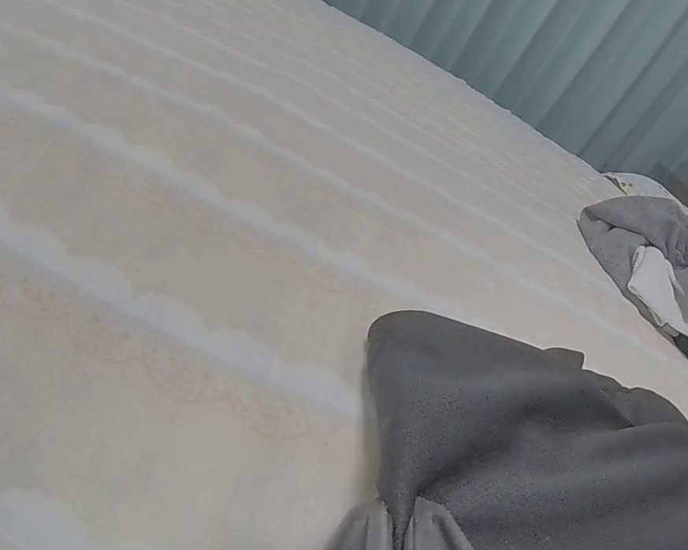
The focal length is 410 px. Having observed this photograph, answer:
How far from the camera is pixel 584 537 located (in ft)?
0.37

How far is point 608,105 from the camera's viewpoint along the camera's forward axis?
1.30 metres

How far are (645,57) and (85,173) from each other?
68.64 inches

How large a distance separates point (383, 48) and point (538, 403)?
906mm

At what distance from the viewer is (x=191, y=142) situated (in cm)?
22.0

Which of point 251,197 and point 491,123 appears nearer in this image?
point 251,197

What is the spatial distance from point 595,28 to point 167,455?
5.586 feet

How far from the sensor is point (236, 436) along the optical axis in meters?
0.12

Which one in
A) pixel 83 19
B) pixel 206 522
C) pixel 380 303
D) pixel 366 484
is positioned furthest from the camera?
pixel 83 19

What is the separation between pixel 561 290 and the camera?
0.30m

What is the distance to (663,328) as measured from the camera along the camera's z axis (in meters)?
0.36

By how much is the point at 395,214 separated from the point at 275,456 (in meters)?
0.18

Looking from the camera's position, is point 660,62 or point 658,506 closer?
point 658,506

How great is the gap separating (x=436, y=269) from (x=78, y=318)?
0.597 feet

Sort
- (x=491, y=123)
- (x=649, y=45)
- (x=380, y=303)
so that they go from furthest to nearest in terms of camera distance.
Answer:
(x=649, y=45), (x=491, y=123), (x=380, y=303)

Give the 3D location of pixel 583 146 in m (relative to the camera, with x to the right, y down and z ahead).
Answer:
(0.926, -0.521, 1.403)

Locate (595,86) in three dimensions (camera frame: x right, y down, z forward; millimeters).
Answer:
(917, -723, 1278)

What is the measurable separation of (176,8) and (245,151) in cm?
31.7

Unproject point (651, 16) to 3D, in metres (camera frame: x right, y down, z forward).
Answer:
(1.069, -0.958, 1.080)

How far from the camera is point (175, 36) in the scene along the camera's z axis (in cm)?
33.9

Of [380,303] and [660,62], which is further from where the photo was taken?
[660,62]

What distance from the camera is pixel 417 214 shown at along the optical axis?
0.28 m

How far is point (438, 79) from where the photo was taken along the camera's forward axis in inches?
34.17
